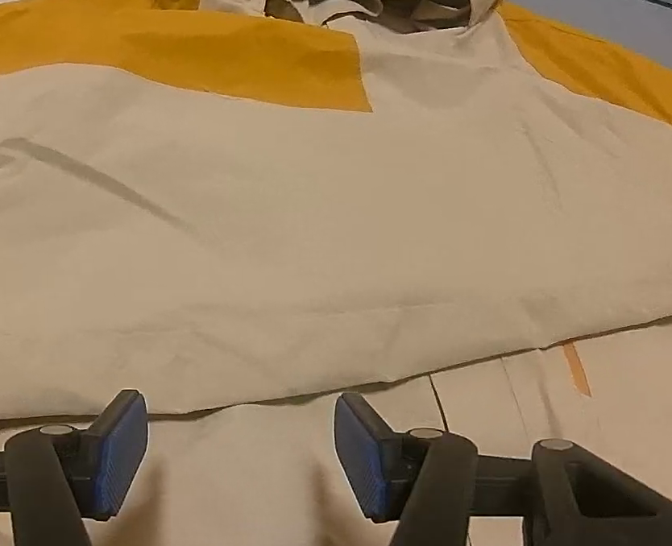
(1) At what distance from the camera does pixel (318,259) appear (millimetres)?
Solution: ~265mm
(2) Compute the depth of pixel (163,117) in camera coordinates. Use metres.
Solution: ~0.274m
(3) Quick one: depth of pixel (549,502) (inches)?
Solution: ~3.1in
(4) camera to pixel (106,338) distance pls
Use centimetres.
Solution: ~22.3cm
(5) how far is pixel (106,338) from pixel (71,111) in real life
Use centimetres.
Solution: ~11.5cm
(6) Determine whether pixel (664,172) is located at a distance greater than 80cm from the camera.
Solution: No
